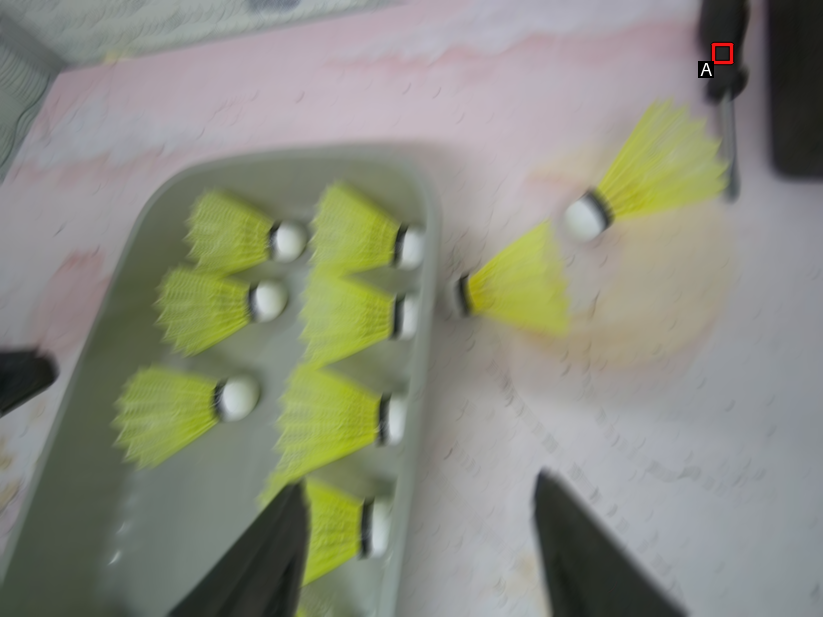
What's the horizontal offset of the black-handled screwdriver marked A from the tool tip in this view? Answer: 202 millimetres right
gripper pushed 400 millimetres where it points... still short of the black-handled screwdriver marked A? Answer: No
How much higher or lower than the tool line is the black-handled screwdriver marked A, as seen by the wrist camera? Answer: 123 millimetres up
